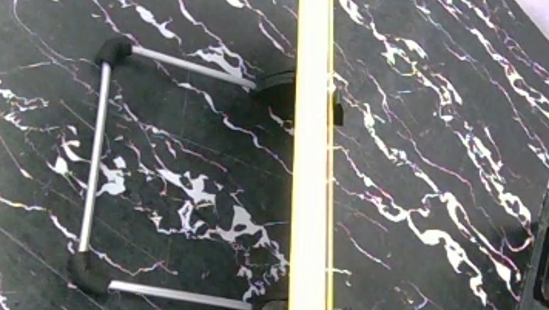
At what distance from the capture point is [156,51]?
17.07 inches

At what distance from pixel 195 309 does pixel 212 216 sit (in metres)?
0.060

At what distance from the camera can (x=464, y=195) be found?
0.560m

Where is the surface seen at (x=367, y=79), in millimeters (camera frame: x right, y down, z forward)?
(76, -60, 546)

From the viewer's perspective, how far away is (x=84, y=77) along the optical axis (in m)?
0.394

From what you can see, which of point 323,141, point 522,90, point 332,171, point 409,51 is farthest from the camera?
point 522,90

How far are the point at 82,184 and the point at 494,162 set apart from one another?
38.9 centimetres

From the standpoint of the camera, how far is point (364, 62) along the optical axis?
55.4 cm

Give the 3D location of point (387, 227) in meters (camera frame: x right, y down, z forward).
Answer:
(0.085, 0.054, 0.489)

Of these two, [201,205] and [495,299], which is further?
[495,299]

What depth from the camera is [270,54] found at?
19.38 inches

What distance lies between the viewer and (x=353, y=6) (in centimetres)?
57.7

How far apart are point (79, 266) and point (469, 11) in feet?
1.660

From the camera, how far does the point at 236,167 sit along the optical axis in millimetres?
430

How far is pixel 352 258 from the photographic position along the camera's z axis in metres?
0.454

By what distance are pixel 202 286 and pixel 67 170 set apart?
97mm

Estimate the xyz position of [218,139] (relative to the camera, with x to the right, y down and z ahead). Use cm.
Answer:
(-3.5, -0.9, 43.1)

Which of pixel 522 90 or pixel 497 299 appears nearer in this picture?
pixel 497 299

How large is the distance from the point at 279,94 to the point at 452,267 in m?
0.191

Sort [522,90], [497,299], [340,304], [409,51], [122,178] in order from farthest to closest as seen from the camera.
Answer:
[522,90]
[409,51]
[497,299]
[340,304]
[122,178]

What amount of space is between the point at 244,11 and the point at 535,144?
1.138ft

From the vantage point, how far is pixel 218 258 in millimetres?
393

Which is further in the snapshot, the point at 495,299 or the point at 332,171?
the point at 495,299
